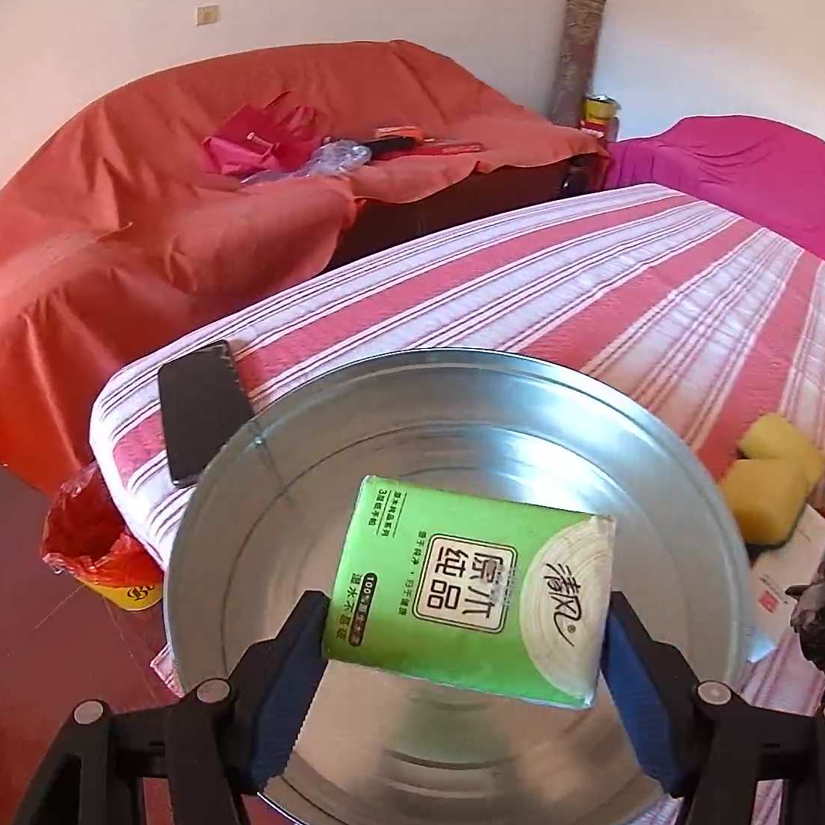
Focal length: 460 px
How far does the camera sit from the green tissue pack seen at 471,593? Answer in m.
~0.105 m
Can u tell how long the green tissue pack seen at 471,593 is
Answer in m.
~0.066 m
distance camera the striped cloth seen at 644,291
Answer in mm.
~492 mm
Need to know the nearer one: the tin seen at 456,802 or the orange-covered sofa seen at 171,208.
The tin
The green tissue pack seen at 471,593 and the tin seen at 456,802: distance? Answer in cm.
~13.2 cm
